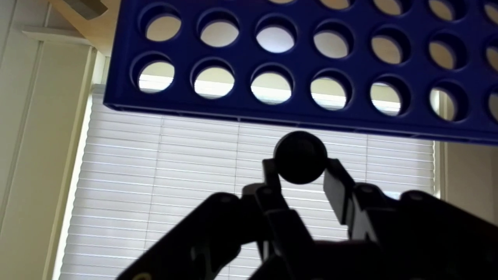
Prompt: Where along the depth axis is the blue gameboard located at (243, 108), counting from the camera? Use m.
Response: 0.161

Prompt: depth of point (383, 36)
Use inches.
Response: 7.1

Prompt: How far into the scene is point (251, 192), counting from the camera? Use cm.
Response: 13.8

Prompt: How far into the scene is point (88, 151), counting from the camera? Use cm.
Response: 68.3

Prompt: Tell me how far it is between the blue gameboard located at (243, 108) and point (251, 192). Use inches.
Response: 1.9

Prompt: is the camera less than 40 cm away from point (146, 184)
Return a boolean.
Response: false

